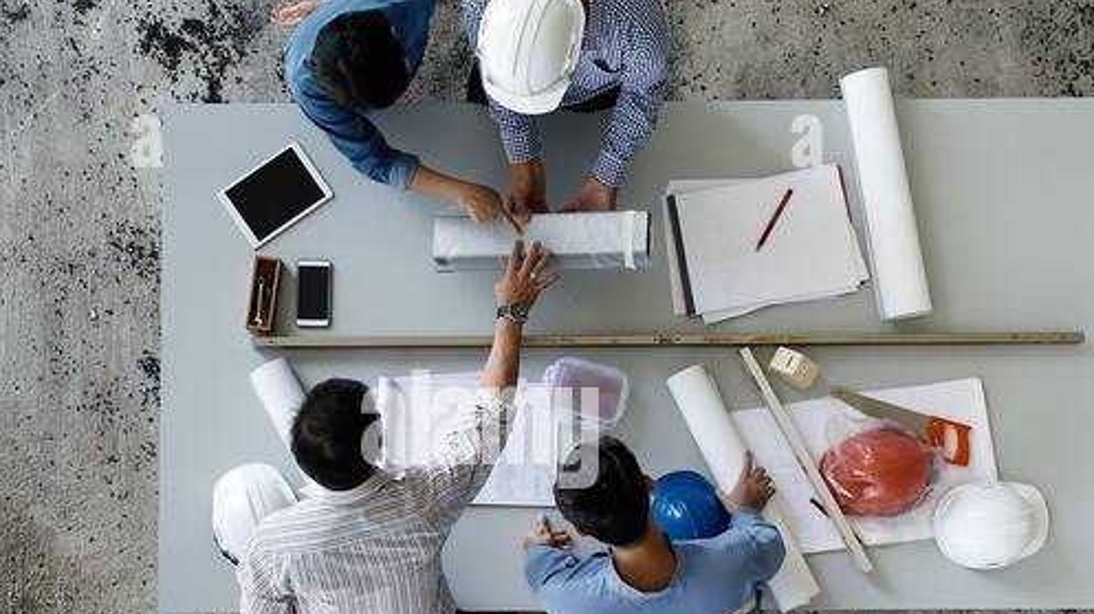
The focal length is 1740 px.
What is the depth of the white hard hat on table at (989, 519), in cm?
331.8
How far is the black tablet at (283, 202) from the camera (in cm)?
352.1
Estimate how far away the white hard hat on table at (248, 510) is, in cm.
339.1
